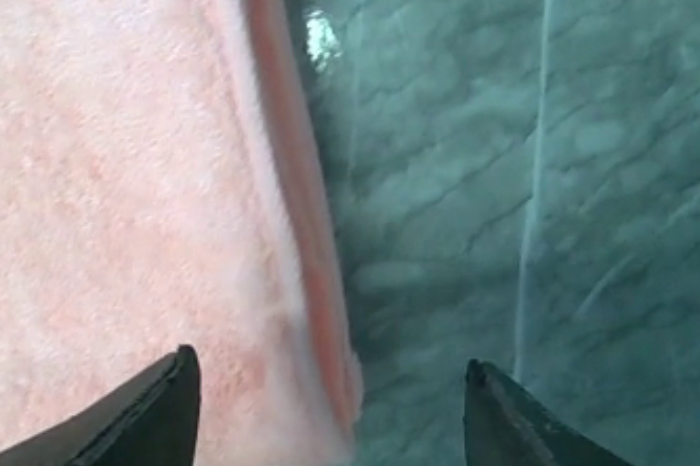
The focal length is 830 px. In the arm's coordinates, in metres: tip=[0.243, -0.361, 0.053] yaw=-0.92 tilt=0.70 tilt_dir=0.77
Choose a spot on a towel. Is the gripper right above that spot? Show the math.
Towel: pixel (9, 162)
Going straight down, the gripper lands at: (347, 340)
Offset right in the image ≈ -0.072 m
Offset up in the image ≈ 0.036 m
Image right, in the arm's axes = (cos(yaw), sin(yaw)) = (cos(-0.92), sin(-0.92)) = (0.606, -0.796)
Image up, in the arm's axes = (-sin(yaw), cos(yaw)) = (0.796, 0.606)
Move = offset right × image right + offset up × image up = -0.072 × (0.606, -0.796) + 0.036 × (0.796, 0.606) = (-0.015, 0.079) m
New position = tip + move = (0.243, -0.361) + (-0.015, 0.079) = (0.228, -0.282) m
Distance to move = √((-0.015)² + 0.079²) = 0.080 m
Lined up (within 0.02 m)? 0.080 ≥ 0.02, so no
